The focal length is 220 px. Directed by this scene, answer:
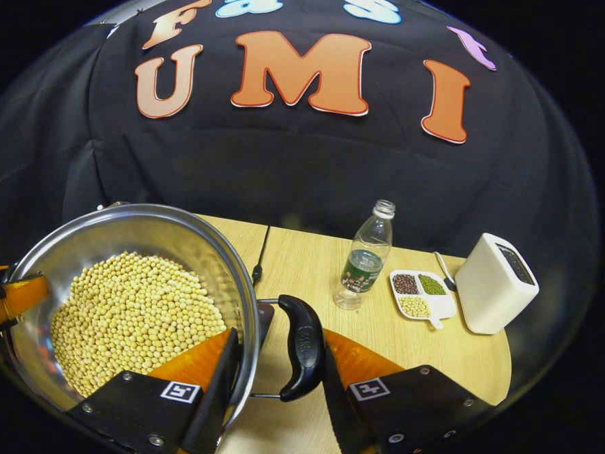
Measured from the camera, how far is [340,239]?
62.1cm

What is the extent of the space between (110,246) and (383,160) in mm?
634

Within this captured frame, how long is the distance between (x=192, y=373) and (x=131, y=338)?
4.77 inches

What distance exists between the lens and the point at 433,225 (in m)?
0.647

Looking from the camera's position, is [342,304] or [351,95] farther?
[351,95]

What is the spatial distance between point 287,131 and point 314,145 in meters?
0.083

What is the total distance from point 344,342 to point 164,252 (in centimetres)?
20.5

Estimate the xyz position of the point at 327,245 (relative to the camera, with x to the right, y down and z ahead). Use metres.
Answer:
(0.066, 0.055, 0.579)

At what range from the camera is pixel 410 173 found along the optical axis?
567 mm

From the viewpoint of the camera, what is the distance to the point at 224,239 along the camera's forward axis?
0.155 m

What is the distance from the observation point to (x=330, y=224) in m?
0.689

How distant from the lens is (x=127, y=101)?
444mm

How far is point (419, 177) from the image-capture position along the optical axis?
57.0 centimetres

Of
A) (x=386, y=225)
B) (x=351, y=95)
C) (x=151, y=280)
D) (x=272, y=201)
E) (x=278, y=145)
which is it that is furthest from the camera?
(x=272, y=201)

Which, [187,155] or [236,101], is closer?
[236,101]

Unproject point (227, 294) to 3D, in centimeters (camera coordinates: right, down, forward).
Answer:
(-6.0, 6.2, 16.2)

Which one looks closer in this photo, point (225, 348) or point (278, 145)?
point (225, 348)

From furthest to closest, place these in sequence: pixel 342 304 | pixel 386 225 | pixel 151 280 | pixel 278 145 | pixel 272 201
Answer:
pixel 272 201 > pixel 278 145 > pixel 342 304 > pixel 386 225 > pixel 151 280

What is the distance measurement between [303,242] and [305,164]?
0.809 feet

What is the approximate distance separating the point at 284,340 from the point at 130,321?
9.17 inches

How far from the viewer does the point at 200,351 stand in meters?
0.091

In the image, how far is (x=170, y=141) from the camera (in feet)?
1.794

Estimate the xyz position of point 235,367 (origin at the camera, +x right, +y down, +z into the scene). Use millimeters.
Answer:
(-34, 89, 94)
